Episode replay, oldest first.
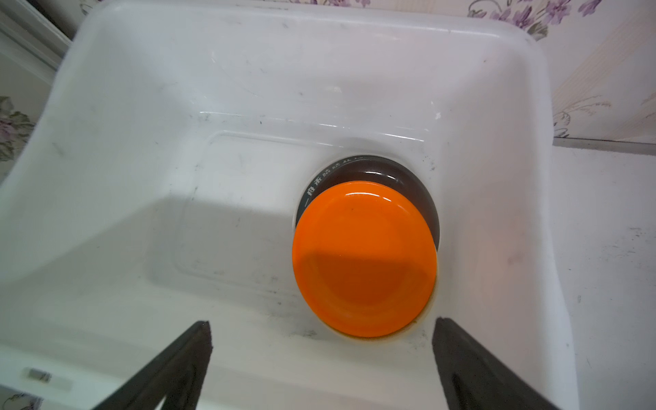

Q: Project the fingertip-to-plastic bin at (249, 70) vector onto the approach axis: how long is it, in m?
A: It's 0.254 m.
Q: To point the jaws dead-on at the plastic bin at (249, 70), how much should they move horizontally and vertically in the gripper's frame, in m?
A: That's 0.086 m left and 0.096 m up.
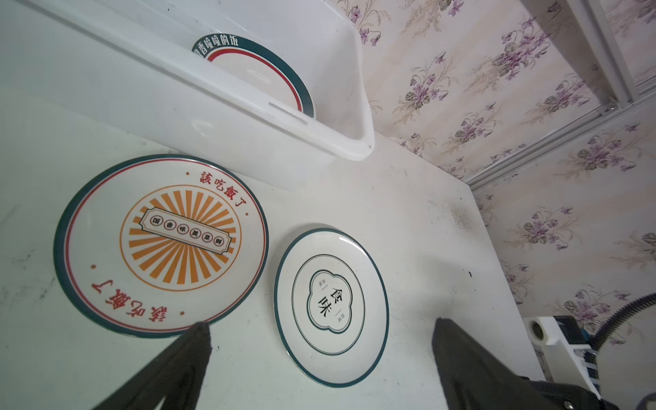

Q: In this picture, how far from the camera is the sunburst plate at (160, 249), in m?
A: Estimated at 0.227 m.
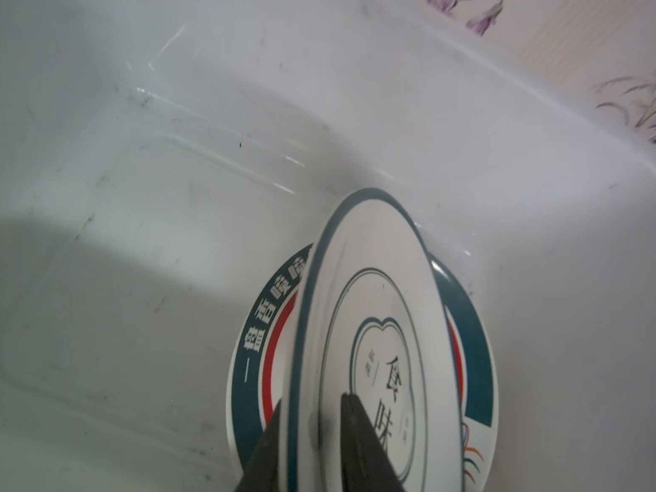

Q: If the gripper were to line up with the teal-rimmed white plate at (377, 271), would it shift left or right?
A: Easy: right.
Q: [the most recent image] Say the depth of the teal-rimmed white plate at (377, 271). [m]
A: Roughly 0.140 m from the viewpoint.
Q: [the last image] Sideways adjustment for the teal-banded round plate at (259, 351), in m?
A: I'd say 0.033 m left.
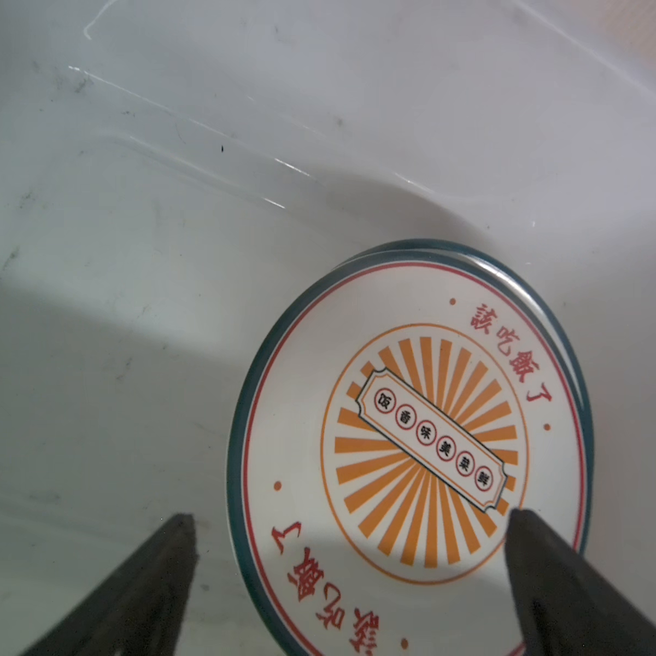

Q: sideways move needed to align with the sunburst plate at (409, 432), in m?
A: From here, 0.029 m right.
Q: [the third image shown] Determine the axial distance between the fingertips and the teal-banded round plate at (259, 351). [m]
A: The teal-banded round plate at (259, 351): 0.059 m.
